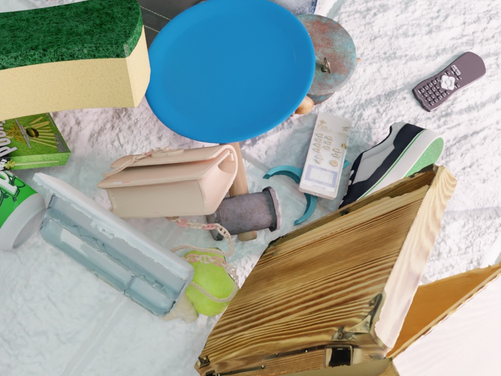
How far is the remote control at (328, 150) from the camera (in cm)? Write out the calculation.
Opposite edges: (337, 115), (316, 196)
Actual size across the view ~ 11.6 cm
Size in the image = sqrt((337 - 316)**2 + (196 - 115)**2) = 84 px
Focal length ~ 560 px
Depth = focal length * actual size / size in the image = 560 * 11.6 / 84 = 77.3 cm
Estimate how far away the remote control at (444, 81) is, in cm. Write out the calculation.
Opposite edges: (419, 101), (481, 58)
Actual size across the view ~ 11.4 cm
Size in the image = sqrt((481 - 419)**2 + (101 - 58)**2) = 75 px
Depth = focal length * actual size / size in the image = 560 * 11.4 / 75 = 85.1 cm
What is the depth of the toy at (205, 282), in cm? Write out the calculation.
Opposite edges: (221, 251), (163, 318)
Actual size across the view ~ 11.8 cm
Size in the image = sqrt((221 - 163)**2 + (318 - 251)**2) = 89 px
Depth = focal length * actual size / size in the image = 560 * 11.8 / 89 = 74.2 cm
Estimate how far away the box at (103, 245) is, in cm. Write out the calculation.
Opposite edges: (32, 179), (189, 282)
Actual size across the view ~ 22.5 cm
Size in the image = sqrt((189 - 32)**2 + (282 - 179)**2) = 188 px
Depth = focal length * actual size / size in the image = 560 * 22.5 / 188 = 67.0 cm
